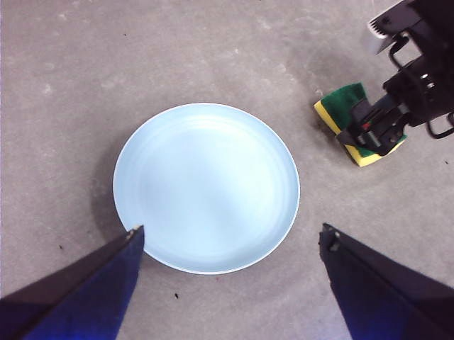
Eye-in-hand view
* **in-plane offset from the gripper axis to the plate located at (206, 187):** 1.2 inches left and 3.0 inches down
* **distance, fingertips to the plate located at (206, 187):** 9.8 inches
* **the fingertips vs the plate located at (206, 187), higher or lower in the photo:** lower
